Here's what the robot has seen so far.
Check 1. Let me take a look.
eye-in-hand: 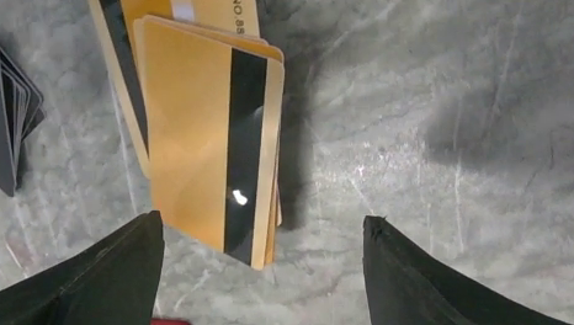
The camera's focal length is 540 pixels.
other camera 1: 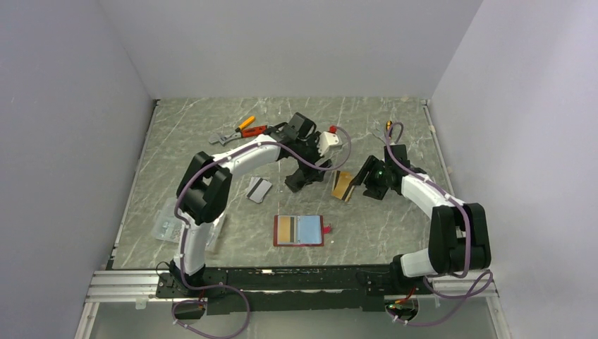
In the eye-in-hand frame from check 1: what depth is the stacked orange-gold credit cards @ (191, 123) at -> It's about 184 millimetres away.
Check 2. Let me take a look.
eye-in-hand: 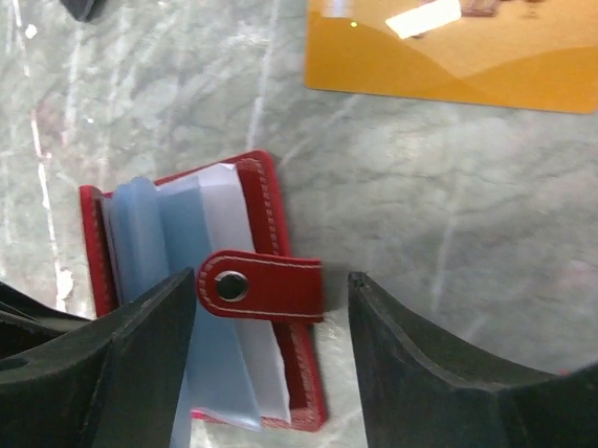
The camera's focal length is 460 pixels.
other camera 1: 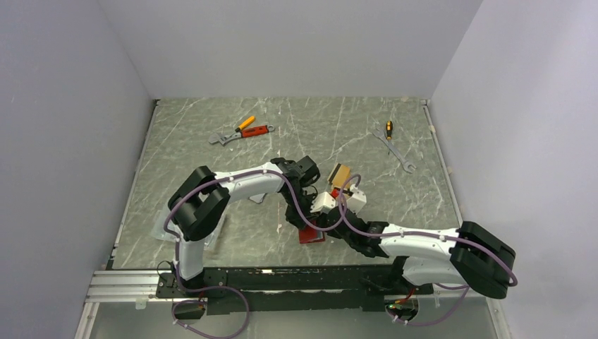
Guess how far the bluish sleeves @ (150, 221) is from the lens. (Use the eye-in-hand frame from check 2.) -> Roughly 151 millimetres.
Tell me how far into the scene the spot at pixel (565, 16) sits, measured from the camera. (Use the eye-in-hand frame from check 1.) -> I'd say 127 millimetres.
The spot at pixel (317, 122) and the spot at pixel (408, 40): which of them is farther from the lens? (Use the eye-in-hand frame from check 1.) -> The spot at pixel (317, 122).
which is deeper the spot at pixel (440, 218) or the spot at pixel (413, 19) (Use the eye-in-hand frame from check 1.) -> It's the spot at pixel (440, 218).
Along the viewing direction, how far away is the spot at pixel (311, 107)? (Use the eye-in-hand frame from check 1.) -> Estimated at 176 millimetres.
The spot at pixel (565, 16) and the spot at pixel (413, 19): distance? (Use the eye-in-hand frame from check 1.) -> approx 37 millimetres
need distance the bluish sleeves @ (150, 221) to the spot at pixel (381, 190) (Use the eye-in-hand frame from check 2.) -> approx 77 millimetres
